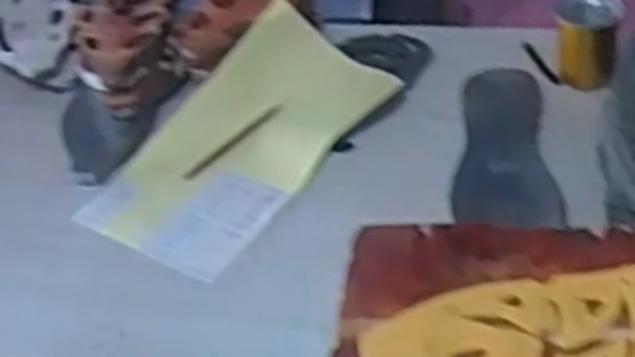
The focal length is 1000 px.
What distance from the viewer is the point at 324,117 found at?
115.7 centimetres

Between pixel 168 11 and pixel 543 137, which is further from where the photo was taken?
pixel 168 11

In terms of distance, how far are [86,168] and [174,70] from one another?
14.9 centimetres

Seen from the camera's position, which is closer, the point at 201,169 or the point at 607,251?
the point at 607,251

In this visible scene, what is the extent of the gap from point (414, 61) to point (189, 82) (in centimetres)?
27.2

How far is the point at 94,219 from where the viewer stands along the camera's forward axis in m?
1.108

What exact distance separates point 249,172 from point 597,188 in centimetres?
38.4

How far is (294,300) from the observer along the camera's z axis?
38.72 inches

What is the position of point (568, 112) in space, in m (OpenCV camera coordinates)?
(0.280, -0.074, 1.094)

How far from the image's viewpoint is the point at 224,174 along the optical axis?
1112mm

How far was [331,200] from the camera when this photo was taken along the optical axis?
3.427 feet

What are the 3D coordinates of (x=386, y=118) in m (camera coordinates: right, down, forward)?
(0.079, -0.068, 1.129)

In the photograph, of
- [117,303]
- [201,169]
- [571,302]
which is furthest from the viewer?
[201,169]

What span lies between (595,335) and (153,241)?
0.522 meters

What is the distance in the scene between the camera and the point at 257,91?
1152mm

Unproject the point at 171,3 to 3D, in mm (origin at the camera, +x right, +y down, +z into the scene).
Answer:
(-172, -209, 1220)

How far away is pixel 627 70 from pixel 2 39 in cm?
83.1

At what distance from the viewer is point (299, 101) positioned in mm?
1158

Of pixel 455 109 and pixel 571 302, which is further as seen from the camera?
pixel 455 109

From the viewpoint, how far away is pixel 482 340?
714mm

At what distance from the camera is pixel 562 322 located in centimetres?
71.6

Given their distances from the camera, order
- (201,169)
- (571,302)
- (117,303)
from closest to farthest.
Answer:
(571,302) < (117,303) < (201,169)

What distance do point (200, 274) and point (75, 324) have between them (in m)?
0.130
